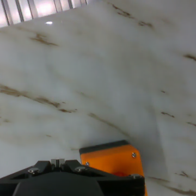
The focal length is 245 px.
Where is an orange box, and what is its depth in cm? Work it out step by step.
Pixel: (112, 162)
Edges: (80, 157), (140, 158)
Apparent size = √((140 - 80)² + (158 - 157)²) = 60 px
True size ≈ 8.1 cm
Depth = focal length · true size / apparent size = 245 · 8.1 / 60 = 33.1 cm
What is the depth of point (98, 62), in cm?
38.2
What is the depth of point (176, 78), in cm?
38.5
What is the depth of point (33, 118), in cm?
38.4
